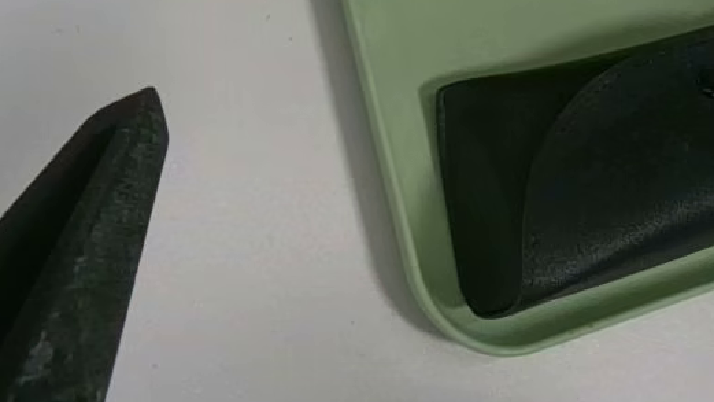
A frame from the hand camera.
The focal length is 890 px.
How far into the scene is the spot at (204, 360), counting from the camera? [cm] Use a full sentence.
The spot at (204, 360) is at a depth of 26.4cm.
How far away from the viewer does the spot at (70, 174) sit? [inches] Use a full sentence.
The spot at (70, 174) appears at a camera distance of 4.0in.
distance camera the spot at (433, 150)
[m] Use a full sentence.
The spot at (433, 150) appears at a camera distance of 0.279m.
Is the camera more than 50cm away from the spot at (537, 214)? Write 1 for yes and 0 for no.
0
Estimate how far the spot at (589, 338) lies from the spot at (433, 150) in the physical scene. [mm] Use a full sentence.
Measured point to point, the spot at (433, 150) and the spot at (589, 338) are 84mm apart.
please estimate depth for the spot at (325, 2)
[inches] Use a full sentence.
The estimated depth of the spot at (325, 2) from the camera is 10.8in.
